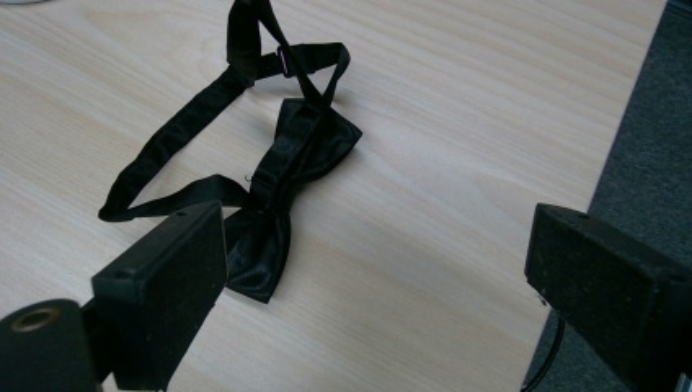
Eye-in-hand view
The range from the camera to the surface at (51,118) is 8 in.
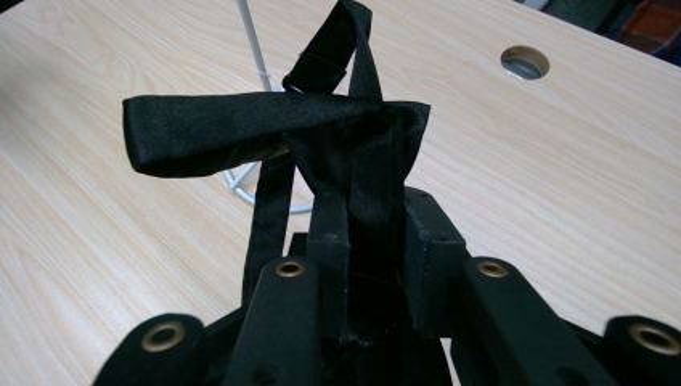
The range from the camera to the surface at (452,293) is 3 in.
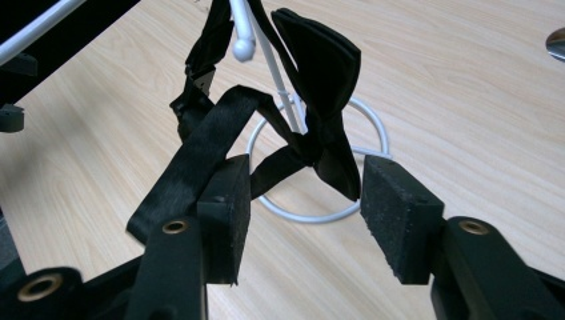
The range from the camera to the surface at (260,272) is 9 in.
